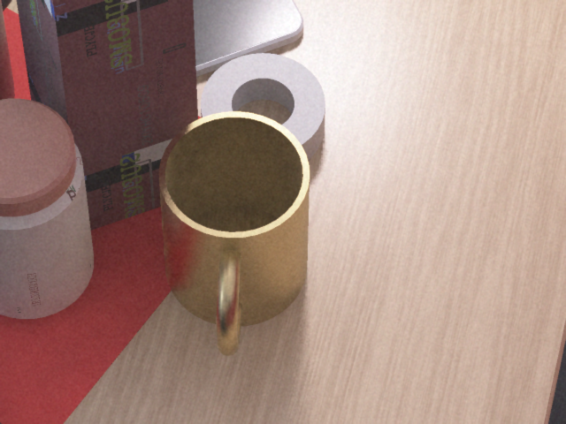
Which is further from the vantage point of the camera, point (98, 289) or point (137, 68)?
point (98, 289)

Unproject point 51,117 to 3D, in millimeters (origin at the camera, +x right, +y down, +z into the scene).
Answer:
(-106, -44, 1105)

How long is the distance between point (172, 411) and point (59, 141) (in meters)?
0.145

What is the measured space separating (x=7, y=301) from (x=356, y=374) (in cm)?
17.1

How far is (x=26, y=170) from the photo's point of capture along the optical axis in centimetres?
108.9

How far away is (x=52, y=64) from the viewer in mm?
1101

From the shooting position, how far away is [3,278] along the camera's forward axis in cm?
113.4

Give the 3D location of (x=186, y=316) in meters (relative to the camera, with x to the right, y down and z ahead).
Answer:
(-0.047, 0.051, 1.174)

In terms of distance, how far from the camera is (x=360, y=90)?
1.246 m

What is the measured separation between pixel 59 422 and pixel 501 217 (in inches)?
9.65

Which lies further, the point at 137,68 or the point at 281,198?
the point at 281,198

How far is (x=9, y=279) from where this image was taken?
1.134 meters

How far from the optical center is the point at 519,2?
4.190ft

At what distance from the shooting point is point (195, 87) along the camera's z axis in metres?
1.132

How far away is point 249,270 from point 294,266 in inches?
1.26

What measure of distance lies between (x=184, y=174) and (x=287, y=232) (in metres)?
0.070

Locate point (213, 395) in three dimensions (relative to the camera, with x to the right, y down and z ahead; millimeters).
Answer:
(-33, 88, 1151)

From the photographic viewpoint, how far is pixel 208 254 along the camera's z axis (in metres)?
1.117

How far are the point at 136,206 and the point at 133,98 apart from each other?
9.2 centimetres

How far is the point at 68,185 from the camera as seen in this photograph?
1.098 metres
